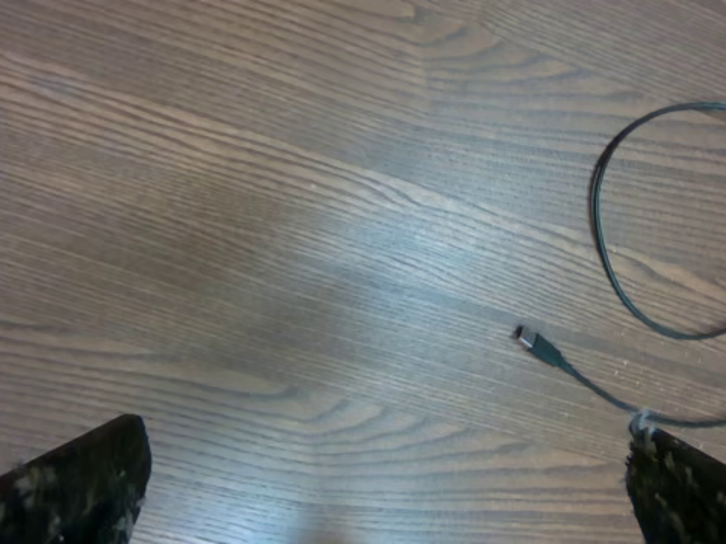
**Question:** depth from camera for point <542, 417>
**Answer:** 367 mm.

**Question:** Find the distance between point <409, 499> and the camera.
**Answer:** 362 mm.

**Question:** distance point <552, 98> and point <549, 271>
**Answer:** 130 mm.

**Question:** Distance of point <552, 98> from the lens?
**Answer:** 360 mm.

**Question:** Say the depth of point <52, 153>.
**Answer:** 338 mm.

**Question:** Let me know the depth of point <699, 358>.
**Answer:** 375 mm.

